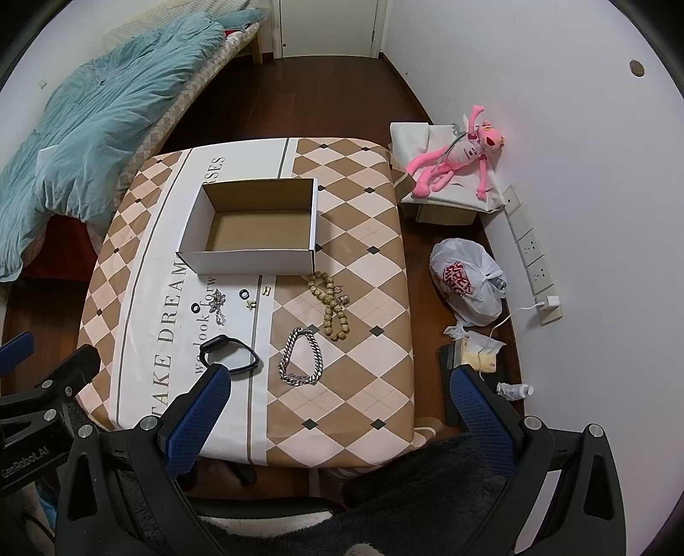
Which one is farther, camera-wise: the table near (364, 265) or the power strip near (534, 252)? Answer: The power strip.
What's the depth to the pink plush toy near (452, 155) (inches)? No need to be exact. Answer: 30 in.
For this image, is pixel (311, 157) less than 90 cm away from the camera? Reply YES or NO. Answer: YES.
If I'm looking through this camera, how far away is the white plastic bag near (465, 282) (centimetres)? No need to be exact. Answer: 67 cm.
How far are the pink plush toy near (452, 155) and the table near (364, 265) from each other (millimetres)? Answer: 685 mm.
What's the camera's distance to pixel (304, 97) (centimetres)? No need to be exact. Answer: 131 cm.
